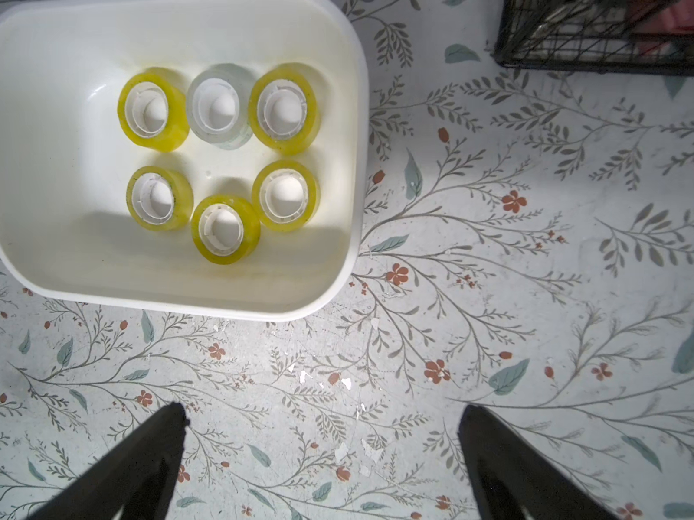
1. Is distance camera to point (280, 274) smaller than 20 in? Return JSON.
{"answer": true}
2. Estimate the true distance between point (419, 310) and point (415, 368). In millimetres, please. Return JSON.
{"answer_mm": 43}
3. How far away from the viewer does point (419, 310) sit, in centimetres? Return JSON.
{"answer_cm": 22.6}
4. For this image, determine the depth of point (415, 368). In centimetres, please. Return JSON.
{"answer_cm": 23.3}
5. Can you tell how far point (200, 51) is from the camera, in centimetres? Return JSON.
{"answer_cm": 18.5}
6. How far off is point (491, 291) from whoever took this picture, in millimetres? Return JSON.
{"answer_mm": 220}
